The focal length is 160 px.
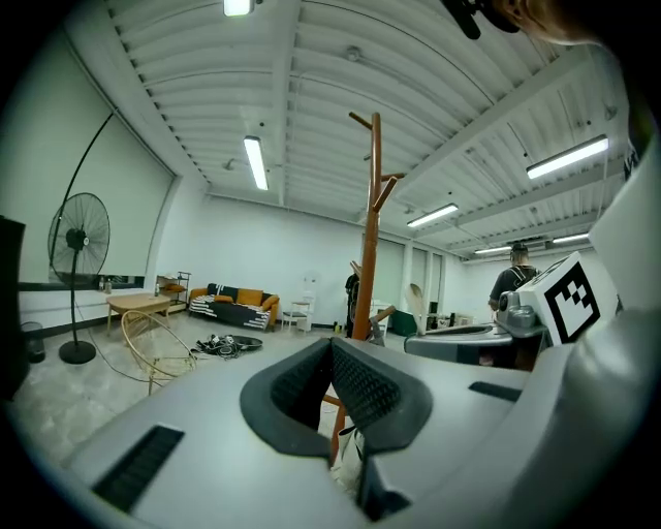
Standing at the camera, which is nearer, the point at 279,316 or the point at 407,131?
the point at 407,131

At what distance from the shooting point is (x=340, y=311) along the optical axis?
177.07 inches

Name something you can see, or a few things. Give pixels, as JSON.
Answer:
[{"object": "white ribbed ceiling", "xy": [340, 93]}]

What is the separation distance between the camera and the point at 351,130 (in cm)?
185.8

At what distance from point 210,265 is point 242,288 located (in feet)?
3.930

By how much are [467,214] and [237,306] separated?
6.183 m

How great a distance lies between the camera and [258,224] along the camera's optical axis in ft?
13.696

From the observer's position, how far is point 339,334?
13.008ft

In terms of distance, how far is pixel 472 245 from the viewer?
15.560 ft

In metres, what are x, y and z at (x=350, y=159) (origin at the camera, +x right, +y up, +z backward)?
(0.344, 1.854, -2.471)

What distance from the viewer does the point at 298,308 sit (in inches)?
146.03

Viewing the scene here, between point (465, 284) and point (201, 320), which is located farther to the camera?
point (465, 284)

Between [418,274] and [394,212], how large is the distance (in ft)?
9.687

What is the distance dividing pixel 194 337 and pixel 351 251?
4.379 meters

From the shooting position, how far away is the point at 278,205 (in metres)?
4.128

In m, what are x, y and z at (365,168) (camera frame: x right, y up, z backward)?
(0.639, 1.797, -2.661)

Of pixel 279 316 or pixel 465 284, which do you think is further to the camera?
pixel 465 284

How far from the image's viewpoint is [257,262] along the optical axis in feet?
13.381
